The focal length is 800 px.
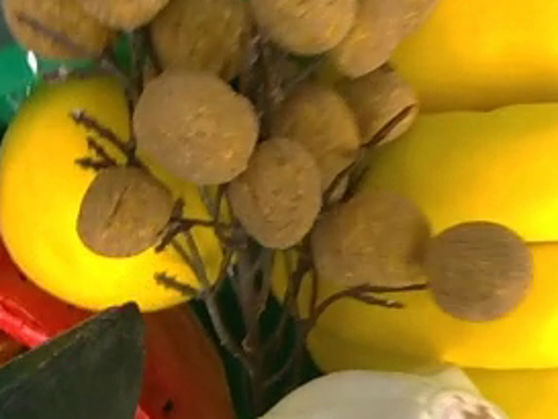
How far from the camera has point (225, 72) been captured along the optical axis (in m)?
0.180

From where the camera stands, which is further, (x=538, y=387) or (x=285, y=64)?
(x=538, y=387)

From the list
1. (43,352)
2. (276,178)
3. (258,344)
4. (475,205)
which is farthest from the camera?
(258,344)

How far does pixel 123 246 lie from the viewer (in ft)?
0.610

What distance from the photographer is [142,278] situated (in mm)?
222

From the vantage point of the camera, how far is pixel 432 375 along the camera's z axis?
0.208m

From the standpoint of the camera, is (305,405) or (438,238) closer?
(438,238)

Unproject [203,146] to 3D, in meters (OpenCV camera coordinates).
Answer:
(-0.015, -0.013, 0.166)

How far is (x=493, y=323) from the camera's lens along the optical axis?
0.688ft

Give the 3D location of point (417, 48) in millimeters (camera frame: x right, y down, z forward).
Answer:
(38, -44, 218)

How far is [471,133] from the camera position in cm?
20.5

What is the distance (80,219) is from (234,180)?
3.8 centimetres

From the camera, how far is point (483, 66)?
21.4 cm

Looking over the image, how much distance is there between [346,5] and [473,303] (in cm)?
7.0

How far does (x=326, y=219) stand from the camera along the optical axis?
0.197 meters

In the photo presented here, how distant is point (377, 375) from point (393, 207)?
0.046 metres

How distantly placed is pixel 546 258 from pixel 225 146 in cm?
9.3
